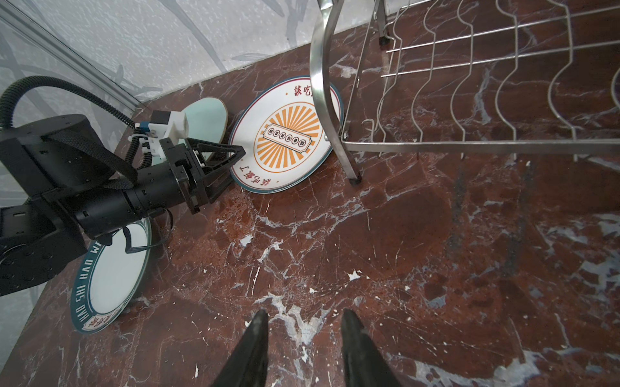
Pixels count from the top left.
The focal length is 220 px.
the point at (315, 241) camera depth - 11 inches.
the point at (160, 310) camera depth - 13 inches.
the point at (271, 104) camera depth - 15 inches.
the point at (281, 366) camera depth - 9 inches.
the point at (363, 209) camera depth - 10 inches.
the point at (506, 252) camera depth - 8 inches.
